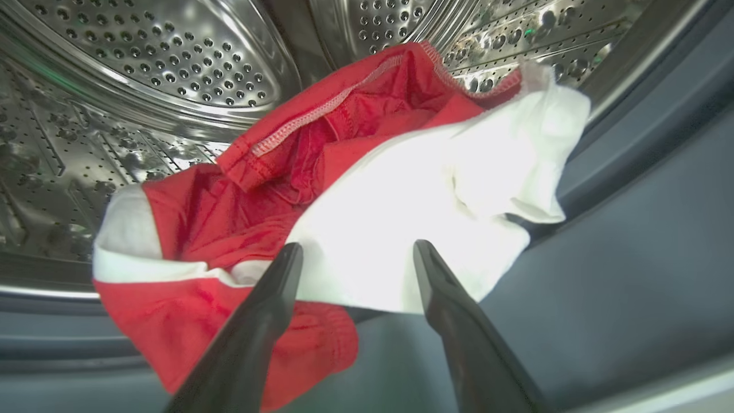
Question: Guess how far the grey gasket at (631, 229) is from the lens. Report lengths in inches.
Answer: Relative to the camera, the grey gasket at (631, 229) sits at a depth of 8.7 inches.

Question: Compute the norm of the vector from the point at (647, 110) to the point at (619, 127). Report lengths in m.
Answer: In the real scene, the point at (647, 110) and the point at (619, 127) are separated by 0.023 meters, point to point.

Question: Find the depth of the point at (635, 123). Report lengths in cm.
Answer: From the lens, the point at (635, 123) is about 21.8 centimeters away.

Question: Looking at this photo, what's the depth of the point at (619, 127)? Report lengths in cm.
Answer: The estimated depth of the point at (619, 127) from the camera is 22.8 centimeters.

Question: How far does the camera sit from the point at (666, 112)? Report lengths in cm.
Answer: The depth of the point at (666, 112) is 19.7 centimeters.

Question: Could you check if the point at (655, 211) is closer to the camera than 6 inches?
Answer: No.

